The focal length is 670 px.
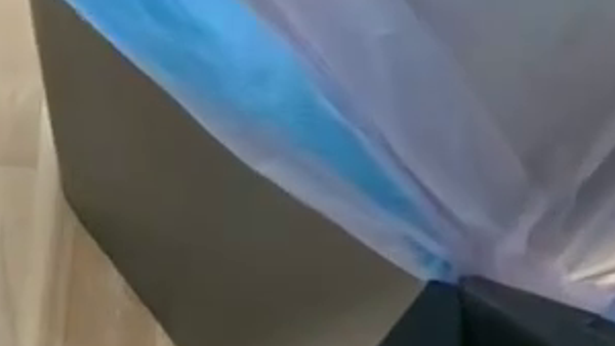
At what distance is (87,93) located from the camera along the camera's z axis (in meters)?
0.223

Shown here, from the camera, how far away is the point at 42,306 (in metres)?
0.248

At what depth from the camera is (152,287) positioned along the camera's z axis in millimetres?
243

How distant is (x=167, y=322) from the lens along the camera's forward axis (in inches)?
9.79

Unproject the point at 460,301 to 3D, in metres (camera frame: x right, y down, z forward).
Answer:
(0.022, 0.019, 0.093)

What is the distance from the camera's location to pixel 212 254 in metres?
0.199

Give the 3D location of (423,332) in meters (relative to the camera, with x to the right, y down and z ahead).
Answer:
(0.015, 0.020, 0.082)

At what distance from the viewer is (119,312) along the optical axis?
0.842 feet

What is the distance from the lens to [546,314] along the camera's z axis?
0.076m

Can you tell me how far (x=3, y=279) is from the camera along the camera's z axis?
0.249 metres

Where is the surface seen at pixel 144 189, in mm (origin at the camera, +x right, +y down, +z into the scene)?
(-50, 5, 216)

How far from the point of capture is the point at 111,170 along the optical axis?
230mm
